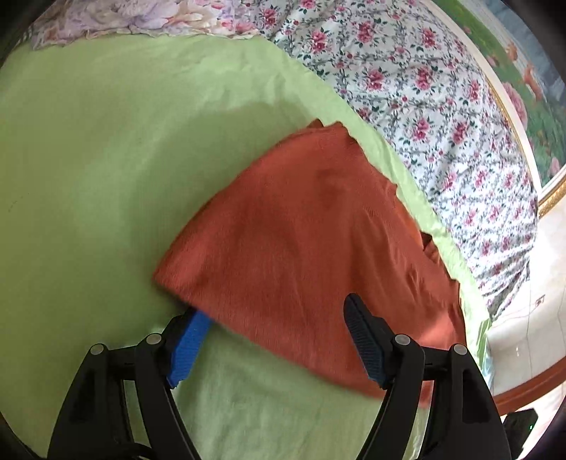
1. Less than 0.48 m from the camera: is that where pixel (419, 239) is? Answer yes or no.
Yes.
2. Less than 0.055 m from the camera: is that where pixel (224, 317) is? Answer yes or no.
No.
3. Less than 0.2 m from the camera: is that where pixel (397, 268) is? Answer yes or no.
No.
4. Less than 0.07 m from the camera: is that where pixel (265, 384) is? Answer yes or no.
No.
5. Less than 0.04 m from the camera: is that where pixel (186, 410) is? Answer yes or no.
No.
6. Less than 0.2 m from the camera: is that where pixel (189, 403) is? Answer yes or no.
Yes.
